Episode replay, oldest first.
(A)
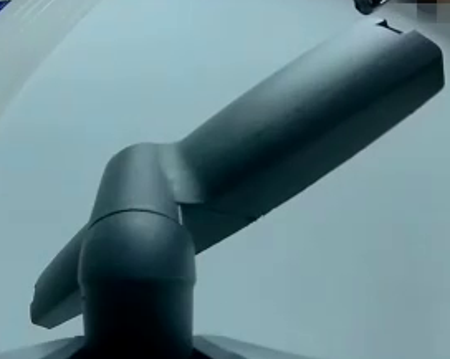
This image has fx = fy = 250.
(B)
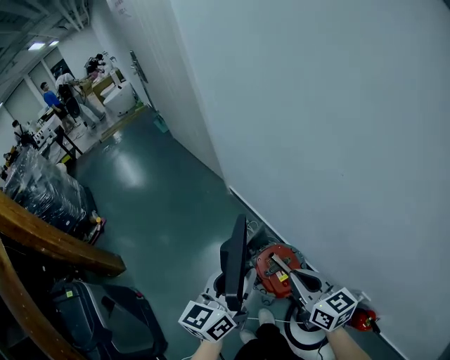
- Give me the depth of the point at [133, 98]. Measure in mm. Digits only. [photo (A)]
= 590
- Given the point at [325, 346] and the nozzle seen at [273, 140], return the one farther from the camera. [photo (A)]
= point at [325, 346]
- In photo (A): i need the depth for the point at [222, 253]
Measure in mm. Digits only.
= 445
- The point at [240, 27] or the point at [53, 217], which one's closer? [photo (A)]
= point at [53, 217]
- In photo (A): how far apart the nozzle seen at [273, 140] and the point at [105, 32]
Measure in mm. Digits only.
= 870
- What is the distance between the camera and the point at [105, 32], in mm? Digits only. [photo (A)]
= 719
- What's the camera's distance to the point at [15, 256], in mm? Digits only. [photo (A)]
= 379
